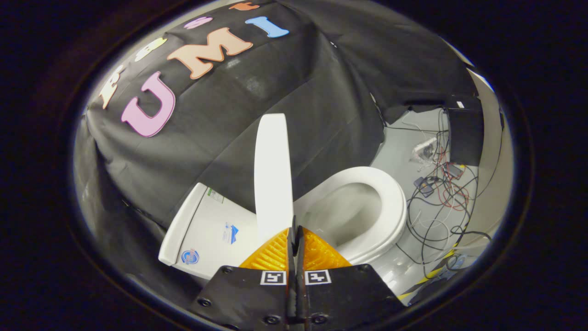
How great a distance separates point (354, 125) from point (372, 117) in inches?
7.73

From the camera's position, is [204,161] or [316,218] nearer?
[316,218]

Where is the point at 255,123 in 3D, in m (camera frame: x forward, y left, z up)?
(0.597, 0.180, 0.234)

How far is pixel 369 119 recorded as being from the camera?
0.825 m

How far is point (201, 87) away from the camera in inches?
16.83

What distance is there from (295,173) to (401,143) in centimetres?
72.0

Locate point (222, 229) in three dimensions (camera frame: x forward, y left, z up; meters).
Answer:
(0.350, 0.209, -0.182)

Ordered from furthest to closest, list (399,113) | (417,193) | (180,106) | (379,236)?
(399,113)
(417,193)
(180,106)
(379,236)

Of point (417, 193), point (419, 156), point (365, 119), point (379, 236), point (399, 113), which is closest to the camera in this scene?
point (379, 236)

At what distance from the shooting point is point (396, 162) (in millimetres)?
744

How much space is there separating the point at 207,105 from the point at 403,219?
0.767 metres

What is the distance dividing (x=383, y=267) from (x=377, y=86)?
1254 mm

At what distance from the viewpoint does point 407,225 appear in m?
0.482

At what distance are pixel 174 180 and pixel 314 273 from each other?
70.0cm

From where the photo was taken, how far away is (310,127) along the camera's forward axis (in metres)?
0.700

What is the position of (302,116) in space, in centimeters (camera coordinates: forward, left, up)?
(67.2, -2.5, 29.7)

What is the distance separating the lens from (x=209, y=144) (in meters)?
0.538

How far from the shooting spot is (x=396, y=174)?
2.287ft

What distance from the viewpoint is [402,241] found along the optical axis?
0.451 metres

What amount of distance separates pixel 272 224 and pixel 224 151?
550 millimetres

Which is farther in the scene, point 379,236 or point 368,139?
point 368,139

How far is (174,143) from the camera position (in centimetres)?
46.4
